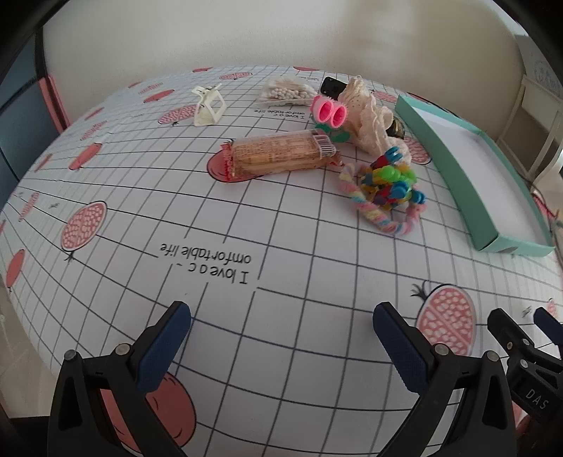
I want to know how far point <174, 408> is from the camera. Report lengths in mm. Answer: Approx. 82 mm.
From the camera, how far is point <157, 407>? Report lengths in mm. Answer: Approx. 81 mm.
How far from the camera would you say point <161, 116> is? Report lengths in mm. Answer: Approx. 263 mm.
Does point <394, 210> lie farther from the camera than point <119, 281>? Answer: Yes.
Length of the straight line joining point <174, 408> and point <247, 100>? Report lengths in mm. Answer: Approx. 366 mm.
